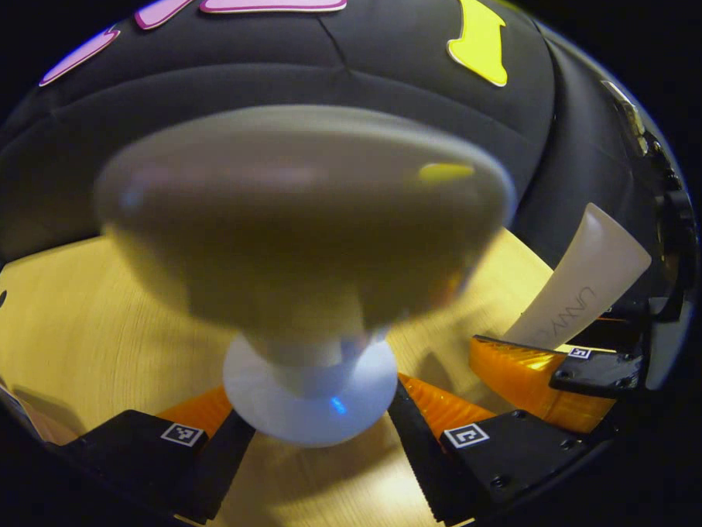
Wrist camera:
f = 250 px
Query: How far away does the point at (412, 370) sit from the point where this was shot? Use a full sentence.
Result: The range from the camera to the point at (412, 370) is 19.1 cm.
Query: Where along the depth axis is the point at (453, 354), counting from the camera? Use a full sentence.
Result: The distance between the lens and the point at (453, 354) is 20.7 cm.
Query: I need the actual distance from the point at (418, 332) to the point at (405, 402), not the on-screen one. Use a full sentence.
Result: The 3D distance between the point at (418, 332) and the point at (405, 402) comes to 12.4 cm.
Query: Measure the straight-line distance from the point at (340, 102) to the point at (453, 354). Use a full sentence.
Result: The estimated distance from the point at (453, 354) to the point at (340, 102) is 32.3 cm.
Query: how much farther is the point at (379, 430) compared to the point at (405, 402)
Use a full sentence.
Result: The depth gap between the point at (405, 402) and the farther point at (379, 430) is 3.6 cm.
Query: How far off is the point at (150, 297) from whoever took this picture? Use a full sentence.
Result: The point at (150, 297) appears at a camera distance of 20.1 cm.
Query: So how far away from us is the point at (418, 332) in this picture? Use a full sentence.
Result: Judging by eye, the point at (418, 332) is 22.5 cm from the camera.
